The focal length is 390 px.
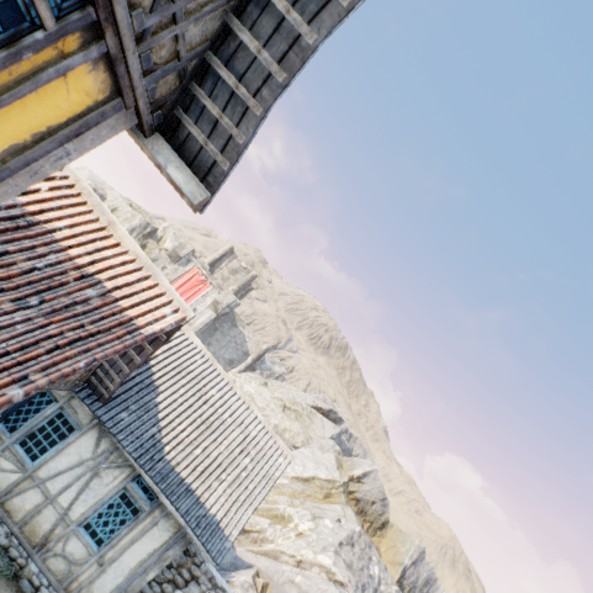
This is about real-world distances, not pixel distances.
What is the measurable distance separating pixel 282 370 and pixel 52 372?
4373cm

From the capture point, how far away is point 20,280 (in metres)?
5.84

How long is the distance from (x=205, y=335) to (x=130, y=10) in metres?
43.8

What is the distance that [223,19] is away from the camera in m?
4.43

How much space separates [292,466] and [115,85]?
31342 millimetres

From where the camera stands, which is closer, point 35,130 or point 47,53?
point 47,53

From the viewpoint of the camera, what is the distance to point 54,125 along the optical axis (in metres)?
3.91

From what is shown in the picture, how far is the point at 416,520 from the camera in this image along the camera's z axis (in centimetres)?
7559

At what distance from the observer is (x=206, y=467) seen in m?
9.62

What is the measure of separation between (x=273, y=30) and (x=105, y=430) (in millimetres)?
8727

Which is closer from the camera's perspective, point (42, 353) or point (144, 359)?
point (42, 353)

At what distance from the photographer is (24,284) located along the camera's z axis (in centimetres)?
585

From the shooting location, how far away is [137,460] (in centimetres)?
857

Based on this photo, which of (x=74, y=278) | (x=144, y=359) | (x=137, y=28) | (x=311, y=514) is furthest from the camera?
(x=311, y=514)

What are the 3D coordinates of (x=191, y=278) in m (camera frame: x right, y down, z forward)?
(-11.98, -1.91, 43.92)

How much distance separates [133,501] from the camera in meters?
8.67

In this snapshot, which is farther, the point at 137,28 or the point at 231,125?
the point at 231,125

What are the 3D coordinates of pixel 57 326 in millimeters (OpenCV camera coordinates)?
(-3682, 468, 5759)

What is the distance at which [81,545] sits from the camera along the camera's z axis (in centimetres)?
820

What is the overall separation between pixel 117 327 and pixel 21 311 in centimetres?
140

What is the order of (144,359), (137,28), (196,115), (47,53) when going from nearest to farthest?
(47,53), (137,28), (196,115), (144,359)

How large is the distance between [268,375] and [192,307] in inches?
470

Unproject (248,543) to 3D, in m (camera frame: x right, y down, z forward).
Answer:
(-2.73, 13.79, 20.75)
